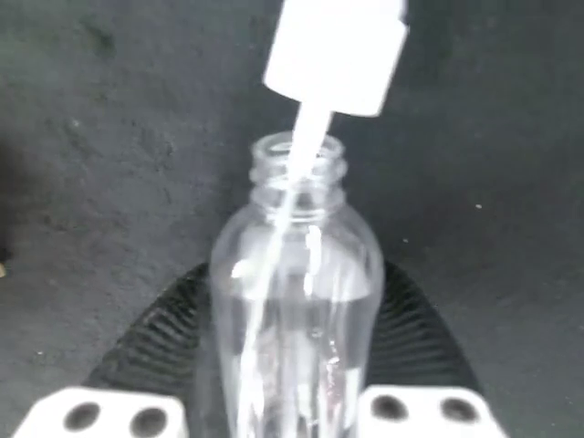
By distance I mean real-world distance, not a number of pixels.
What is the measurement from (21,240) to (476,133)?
148 mm

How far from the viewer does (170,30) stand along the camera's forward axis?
102 mm

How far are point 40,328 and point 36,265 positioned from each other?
0.04 metres

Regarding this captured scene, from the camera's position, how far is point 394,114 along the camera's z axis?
0.363 ft

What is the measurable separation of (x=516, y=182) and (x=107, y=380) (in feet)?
0.38

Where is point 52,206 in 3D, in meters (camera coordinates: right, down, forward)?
(-0.075, -0.003, 0.133)

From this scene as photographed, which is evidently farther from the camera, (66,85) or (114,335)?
(114,335)

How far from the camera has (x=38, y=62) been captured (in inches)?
4.28

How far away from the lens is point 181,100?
110 mm

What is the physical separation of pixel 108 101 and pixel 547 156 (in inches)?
4.72

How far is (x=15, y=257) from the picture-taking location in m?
0.15

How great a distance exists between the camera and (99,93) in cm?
11.2

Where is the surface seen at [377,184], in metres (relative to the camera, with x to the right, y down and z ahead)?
(0.027, -0.009, 0.122)

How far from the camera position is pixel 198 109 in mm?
111

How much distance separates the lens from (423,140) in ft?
0.37

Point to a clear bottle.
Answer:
[301,319]

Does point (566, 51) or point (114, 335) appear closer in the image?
point (566, 51)
